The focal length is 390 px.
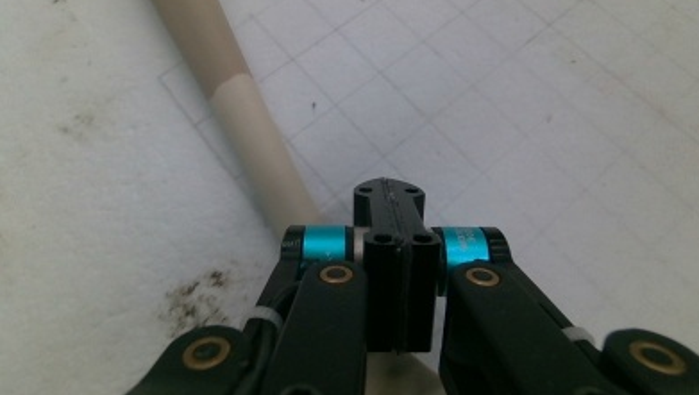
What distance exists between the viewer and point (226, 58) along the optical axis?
0.415 feet

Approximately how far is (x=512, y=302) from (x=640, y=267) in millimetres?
75

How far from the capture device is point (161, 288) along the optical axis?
0.11m

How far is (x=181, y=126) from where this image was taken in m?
0.12

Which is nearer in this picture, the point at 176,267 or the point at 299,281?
the point at 299,281

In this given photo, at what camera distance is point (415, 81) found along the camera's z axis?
0.13 meters

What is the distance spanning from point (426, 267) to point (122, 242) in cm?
9.0

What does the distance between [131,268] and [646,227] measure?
150 mm

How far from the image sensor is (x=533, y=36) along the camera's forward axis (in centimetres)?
13.5

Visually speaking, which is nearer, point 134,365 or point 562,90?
point 134,365

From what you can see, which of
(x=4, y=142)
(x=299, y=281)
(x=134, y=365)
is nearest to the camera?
(x=299, y=281)

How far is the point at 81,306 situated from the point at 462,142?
12.1cm

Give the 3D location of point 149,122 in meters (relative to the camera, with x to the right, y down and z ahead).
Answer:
(-0.065, -0.025, 0.125)

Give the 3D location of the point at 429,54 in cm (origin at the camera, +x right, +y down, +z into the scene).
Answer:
(2.8, -4.9, 13.3)

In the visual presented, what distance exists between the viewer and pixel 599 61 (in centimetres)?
13.2

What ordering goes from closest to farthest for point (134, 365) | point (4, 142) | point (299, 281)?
1. point (299, 281)
2. point (134, 365)
3. point (4, 142)

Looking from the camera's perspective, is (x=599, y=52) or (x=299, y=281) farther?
(x=599, y=52)

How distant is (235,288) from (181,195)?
3.3 cm

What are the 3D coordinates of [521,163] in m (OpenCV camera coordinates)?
(0.053, -0.011, 0.120)

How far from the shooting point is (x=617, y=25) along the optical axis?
0.14 m

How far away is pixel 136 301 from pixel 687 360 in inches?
4.67

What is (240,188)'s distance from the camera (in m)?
0.12

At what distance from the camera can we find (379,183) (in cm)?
9.5
